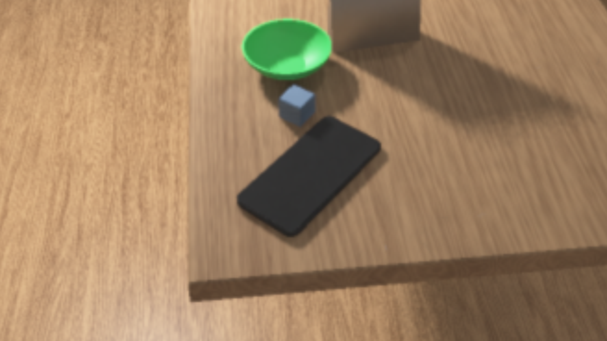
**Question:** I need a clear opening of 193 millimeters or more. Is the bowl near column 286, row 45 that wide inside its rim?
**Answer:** No.

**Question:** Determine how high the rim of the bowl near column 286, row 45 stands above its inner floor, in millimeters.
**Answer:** 28 millimeters.

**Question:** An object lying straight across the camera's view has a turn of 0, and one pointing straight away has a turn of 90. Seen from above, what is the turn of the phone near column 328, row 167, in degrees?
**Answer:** 52°.

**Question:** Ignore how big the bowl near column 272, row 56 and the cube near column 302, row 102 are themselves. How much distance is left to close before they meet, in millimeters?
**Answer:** 15 millimeters.

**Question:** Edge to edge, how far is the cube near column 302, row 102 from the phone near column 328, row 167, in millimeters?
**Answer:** 13 millimeters.

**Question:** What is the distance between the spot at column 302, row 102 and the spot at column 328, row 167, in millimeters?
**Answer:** 80 millimeters.

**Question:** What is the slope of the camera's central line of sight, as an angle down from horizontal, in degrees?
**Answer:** 47°.

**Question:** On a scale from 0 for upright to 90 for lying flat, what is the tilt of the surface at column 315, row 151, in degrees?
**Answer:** 90°.

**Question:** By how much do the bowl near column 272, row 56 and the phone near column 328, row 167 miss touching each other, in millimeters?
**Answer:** 55 millimeters.

